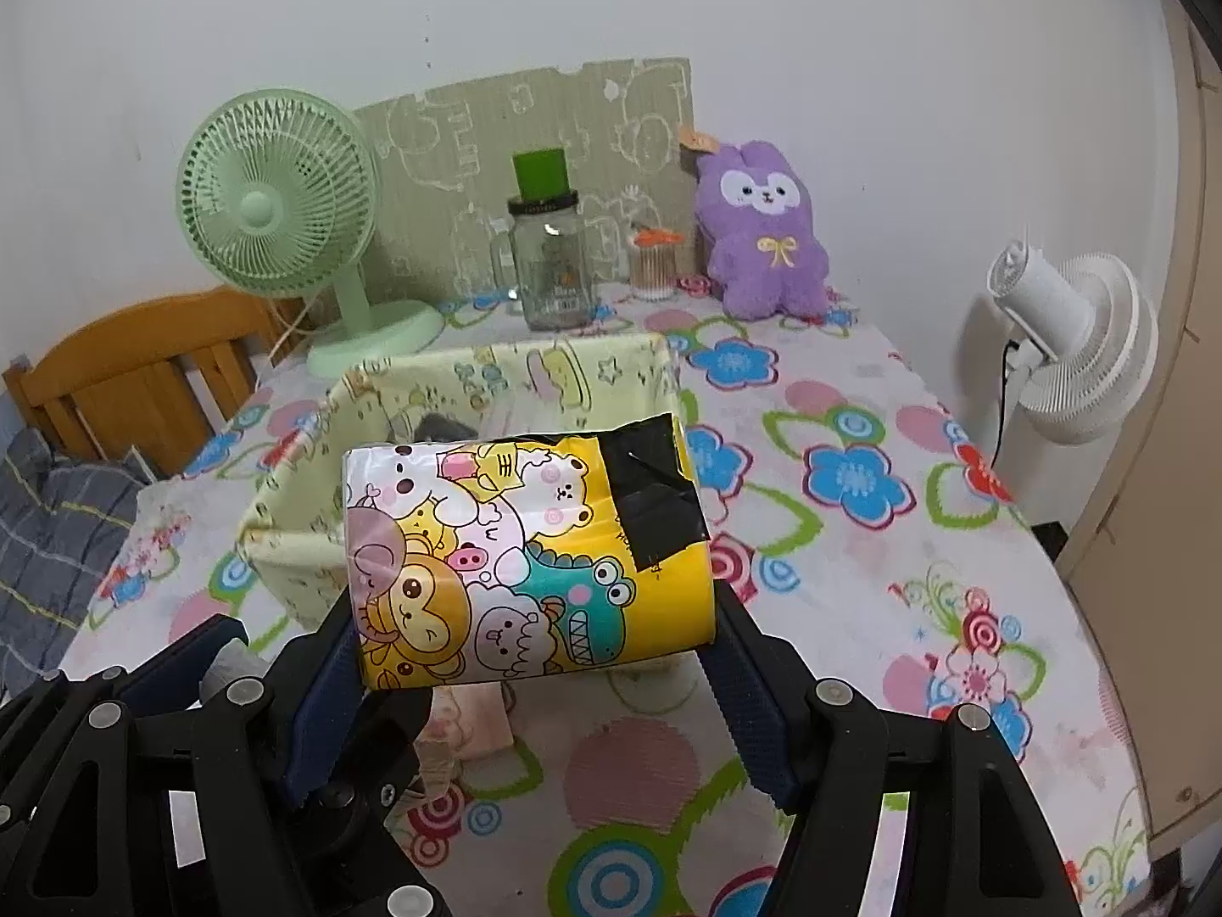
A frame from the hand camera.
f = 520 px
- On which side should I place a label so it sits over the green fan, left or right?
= left
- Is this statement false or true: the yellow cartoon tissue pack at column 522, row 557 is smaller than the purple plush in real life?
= true
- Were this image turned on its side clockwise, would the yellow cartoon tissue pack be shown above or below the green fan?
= below
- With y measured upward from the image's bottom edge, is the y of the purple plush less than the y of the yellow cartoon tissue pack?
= no
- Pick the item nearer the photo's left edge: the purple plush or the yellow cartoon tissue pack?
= the yellow cartoon tissue pack
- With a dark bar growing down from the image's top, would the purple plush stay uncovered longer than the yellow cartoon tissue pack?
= no
